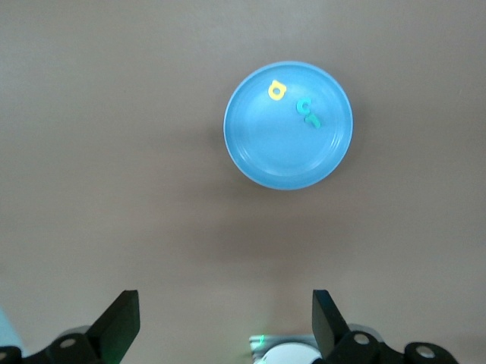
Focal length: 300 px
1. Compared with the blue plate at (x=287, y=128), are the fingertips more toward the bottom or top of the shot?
bottom
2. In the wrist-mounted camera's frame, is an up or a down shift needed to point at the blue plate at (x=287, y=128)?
up
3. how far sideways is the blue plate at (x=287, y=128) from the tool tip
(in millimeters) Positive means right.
77
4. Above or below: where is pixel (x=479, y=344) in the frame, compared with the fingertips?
below
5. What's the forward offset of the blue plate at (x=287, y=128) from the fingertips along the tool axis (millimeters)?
318
